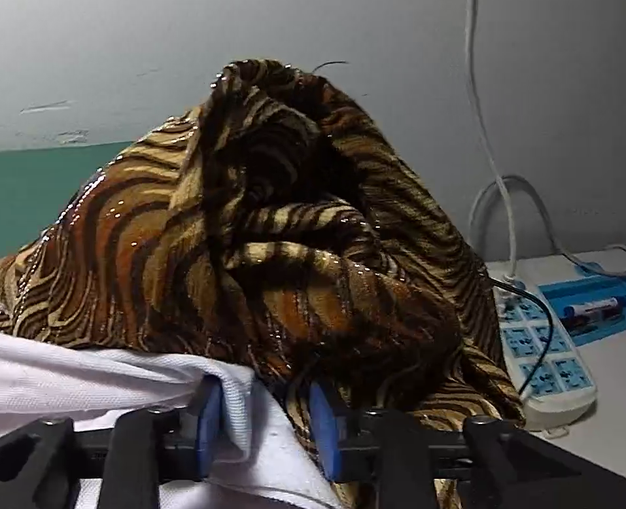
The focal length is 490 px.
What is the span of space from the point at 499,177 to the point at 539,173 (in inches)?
2.87

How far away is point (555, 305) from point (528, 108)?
0.23m

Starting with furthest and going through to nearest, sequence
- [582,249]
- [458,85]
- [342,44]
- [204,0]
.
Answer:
[582,249] > [458,85] > [342,44] > [204,0]

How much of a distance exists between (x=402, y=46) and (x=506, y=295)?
26.8 centimetres

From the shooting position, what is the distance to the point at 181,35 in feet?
1.24

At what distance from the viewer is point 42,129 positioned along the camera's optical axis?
0.38m

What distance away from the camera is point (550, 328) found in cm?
44.6

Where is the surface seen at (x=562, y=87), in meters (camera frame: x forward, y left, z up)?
(0.514, -0.304, 0.203)

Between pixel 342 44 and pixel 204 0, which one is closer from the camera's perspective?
pixel 204 0

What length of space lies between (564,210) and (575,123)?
135mm

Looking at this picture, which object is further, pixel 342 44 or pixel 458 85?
pixel 458 85

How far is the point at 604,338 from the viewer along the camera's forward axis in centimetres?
49.1

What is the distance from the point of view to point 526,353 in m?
0.41

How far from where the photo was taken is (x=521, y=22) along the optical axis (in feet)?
1.48

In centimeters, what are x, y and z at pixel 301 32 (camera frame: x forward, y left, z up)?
(40.5, 0.8, 19.8)

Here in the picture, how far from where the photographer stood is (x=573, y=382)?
15.50 inches

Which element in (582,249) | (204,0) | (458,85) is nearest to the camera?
(204,0)

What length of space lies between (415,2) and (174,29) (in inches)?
8.76

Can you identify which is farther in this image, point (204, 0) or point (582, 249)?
point (582, 249)

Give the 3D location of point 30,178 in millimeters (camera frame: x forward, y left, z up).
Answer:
(387, 254, 71)

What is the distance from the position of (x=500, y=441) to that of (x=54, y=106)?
1.402 feet

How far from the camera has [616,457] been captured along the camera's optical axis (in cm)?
35.9

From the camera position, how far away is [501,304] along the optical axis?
1.512ft
